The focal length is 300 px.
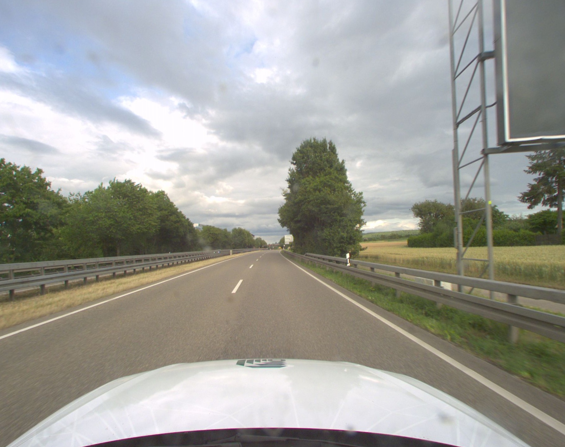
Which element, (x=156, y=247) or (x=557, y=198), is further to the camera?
(x=156, y=247)

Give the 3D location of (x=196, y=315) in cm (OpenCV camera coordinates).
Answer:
(-195, 205, 648)

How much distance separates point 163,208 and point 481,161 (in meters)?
52.2

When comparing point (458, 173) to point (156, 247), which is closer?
point (458, 173)

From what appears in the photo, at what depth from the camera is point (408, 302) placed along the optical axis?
8257 mm

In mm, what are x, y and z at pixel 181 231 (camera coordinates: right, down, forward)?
(-20827, 1734, 59776)

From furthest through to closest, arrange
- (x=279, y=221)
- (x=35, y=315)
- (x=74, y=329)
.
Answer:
1. (x=279, y=221)
2. (x=35, y=315)
3. (x=74, y=329)

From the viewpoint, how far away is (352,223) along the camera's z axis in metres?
25.2

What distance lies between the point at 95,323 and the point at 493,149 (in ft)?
27.5

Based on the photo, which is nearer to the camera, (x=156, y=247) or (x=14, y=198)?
(x=14, y=198)

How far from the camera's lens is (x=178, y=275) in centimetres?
1597

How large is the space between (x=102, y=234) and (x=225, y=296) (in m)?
36.6

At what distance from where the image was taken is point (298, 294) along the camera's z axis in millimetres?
9445

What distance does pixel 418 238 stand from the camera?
67.1m

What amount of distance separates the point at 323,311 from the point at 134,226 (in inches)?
1478

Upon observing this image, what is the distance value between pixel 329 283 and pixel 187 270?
35.7 feet

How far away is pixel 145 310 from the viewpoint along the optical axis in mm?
6909

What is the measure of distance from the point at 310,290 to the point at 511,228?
50.7 metres

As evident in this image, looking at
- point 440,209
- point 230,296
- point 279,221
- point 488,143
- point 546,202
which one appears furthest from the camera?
point 440,209

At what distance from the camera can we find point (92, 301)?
807 centimetres

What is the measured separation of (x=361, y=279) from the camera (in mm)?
12720

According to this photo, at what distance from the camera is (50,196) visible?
1004 inches

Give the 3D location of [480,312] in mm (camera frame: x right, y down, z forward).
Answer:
(3148, 1426, 5040)
